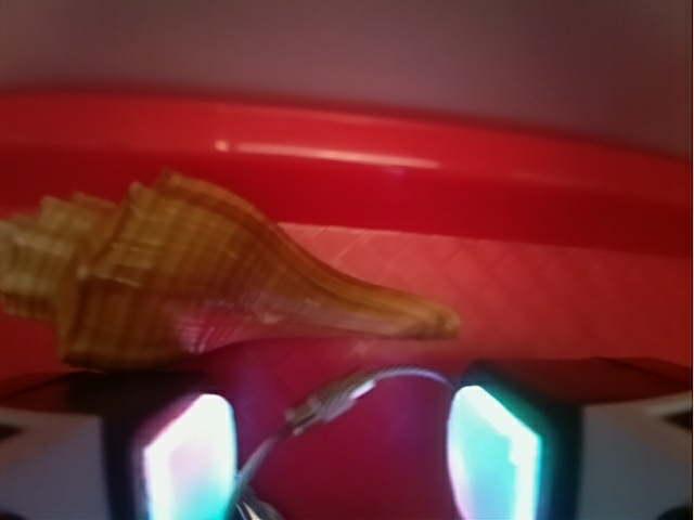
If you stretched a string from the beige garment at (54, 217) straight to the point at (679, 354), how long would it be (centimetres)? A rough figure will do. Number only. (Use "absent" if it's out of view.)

absent

How much distance separates the camera from the seashell at (207, 271) (centimetres)? A rough figure will do. Number only. (Use "absent" if it's out of view.)

5

